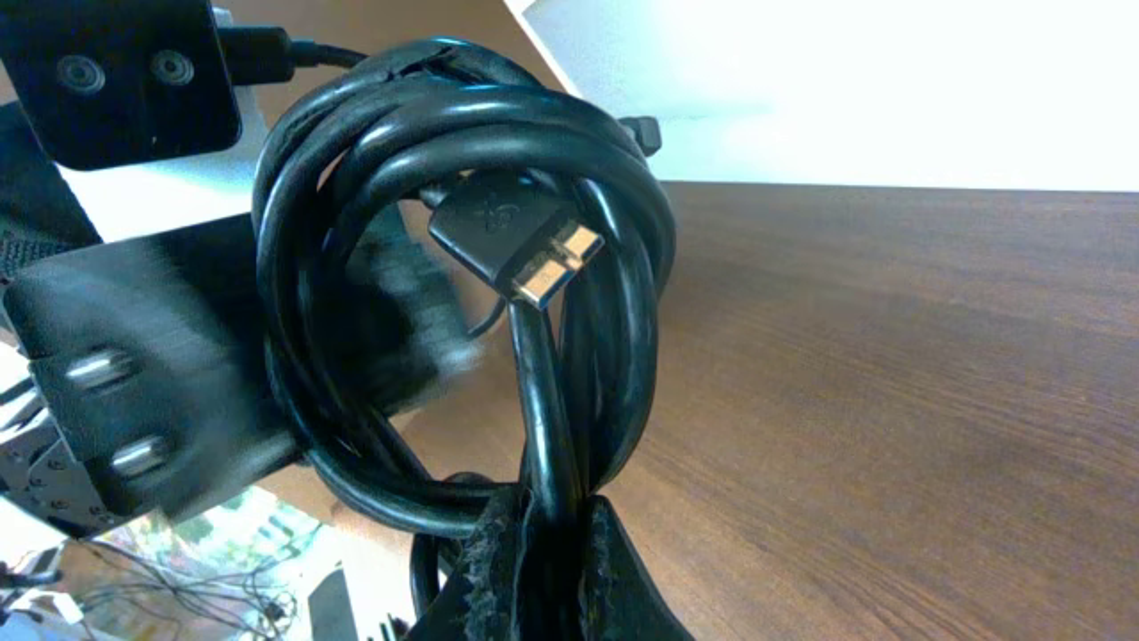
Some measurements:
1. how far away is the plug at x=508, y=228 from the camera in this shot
In this image, the depth of the plug at x=508, y=228 is roughly 8.8 centimetres.
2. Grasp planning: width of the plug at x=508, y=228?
In reality, the plug at x=508, y=228 is 1.7 centimetres wide.
